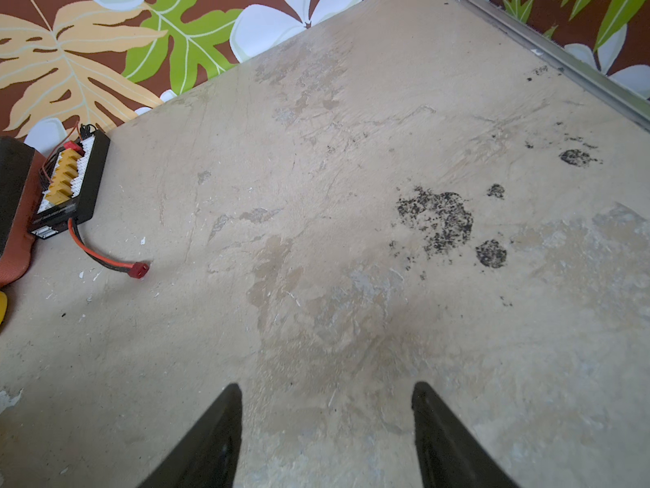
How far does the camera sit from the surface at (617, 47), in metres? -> 0.26
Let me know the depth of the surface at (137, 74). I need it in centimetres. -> 39
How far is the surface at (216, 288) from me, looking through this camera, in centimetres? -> 23
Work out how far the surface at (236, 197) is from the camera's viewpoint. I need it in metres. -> 0.27
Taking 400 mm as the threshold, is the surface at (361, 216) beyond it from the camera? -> no
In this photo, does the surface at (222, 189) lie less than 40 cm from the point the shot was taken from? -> yes
